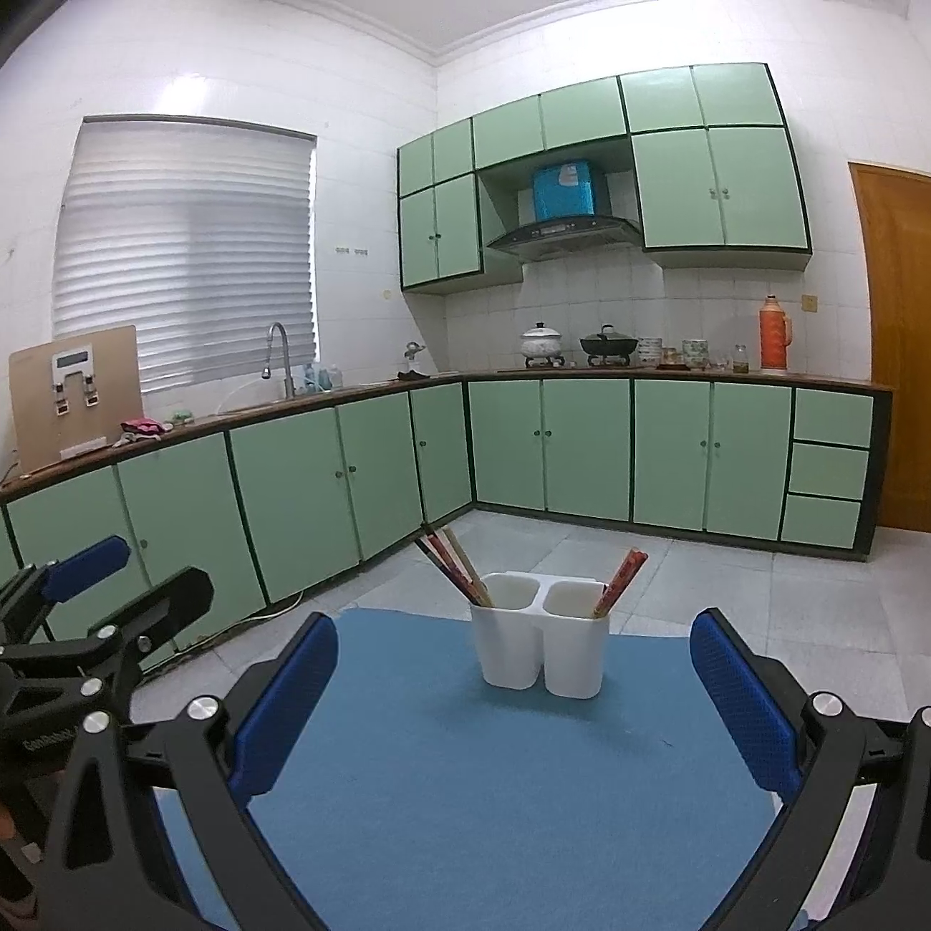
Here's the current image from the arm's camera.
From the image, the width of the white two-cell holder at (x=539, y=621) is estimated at 14 centimeters.
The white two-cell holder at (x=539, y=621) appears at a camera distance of 43 centimeters.
